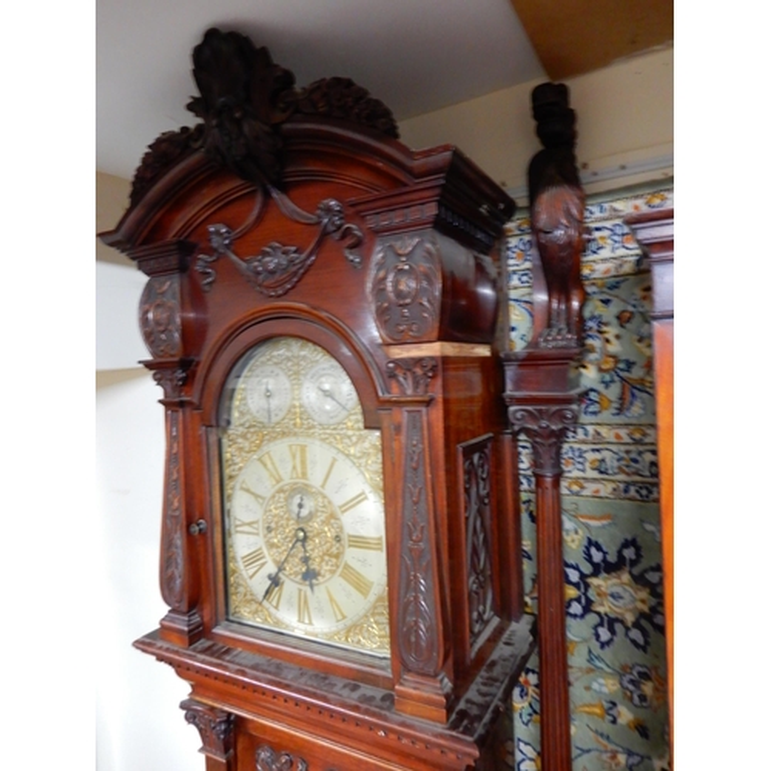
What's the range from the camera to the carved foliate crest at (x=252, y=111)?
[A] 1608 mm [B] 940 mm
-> [B] 940 mm
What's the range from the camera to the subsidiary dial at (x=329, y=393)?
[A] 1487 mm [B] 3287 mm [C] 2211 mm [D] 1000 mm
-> [D] 1000 mm
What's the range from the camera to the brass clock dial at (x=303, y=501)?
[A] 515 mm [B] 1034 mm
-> [B] 1034 mm
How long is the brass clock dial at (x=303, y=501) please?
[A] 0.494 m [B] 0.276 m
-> [A] 0.494 m
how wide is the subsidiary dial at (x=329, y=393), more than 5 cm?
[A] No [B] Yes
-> [B] Yes
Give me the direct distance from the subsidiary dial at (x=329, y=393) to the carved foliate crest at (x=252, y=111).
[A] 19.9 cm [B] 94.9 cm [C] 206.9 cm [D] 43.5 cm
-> [D] 43.5 cm
